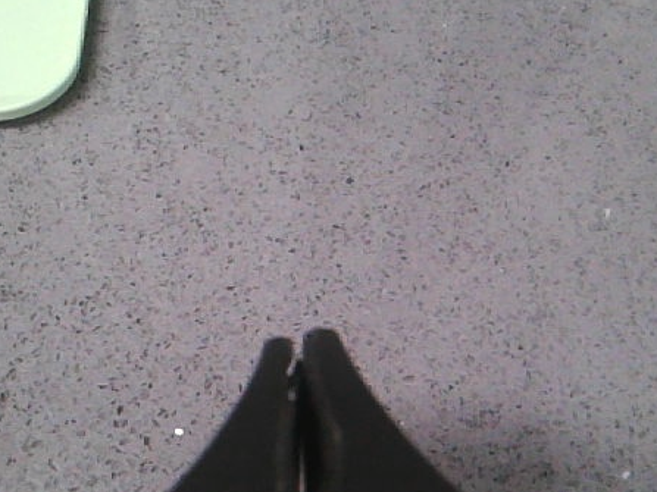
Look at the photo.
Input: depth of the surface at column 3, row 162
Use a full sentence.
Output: From where the picture was taken, the surface at column 3, row 162 is about 30.0 cm away.
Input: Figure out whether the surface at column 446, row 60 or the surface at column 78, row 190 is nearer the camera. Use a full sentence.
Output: Of the surface at column 78, row 190 and the surface at column 446, row 60, nearest the camera position is the surface at column 78, row 190.
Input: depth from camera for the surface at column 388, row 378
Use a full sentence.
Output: Seen from the camera, the surface at column 388, row 378 lies at a depth of 27.7 cm.
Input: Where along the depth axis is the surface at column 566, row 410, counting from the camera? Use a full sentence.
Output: The distance from the camera to the surface at column 566, row 410 is 28.0 cm.
